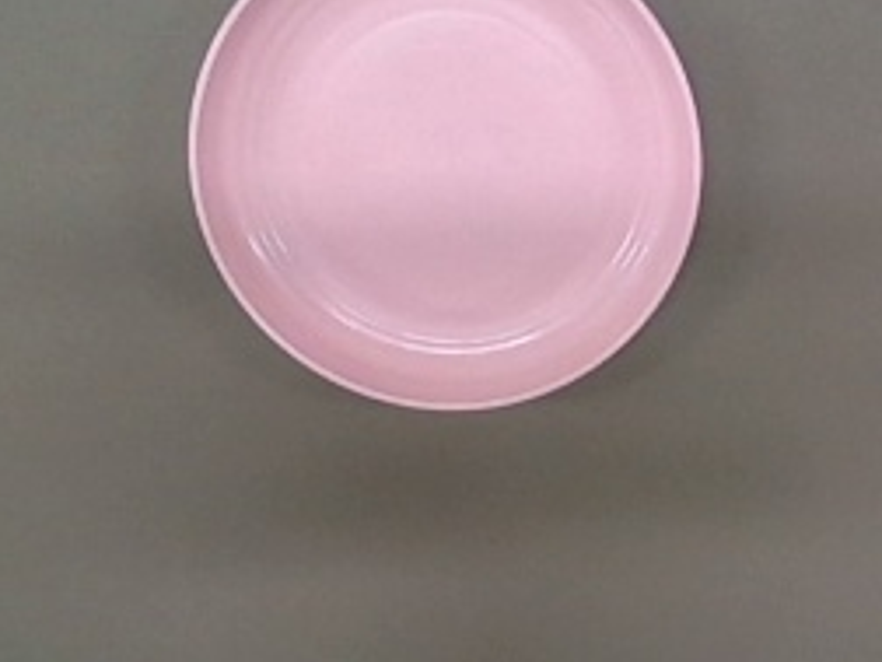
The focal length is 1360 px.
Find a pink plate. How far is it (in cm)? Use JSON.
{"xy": [442, 120], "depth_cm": 54.3}
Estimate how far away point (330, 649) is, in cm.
62.7
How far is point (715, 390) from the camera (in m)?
0.59
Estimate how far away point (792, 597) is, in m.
0.63
